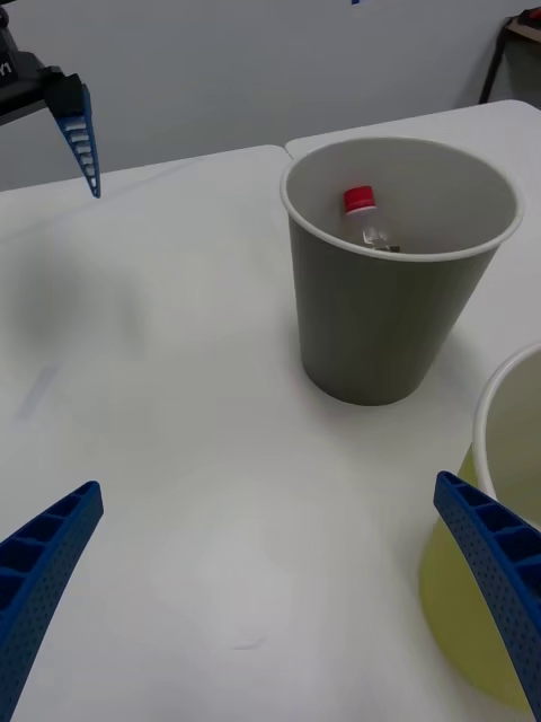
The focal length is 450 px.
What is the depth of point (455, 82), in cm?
183.4
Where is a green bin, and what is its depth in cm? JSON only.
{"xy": [452, 609], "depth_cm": 31.2}
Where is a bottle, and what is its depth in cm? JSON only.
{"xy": [367, 221], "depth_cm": 46.7}
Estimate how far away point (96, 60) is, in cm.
141.6
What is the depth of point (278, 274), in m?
0.667
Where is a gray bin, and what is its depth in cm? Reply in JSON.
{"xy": [371, 317], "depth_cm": 39.3}
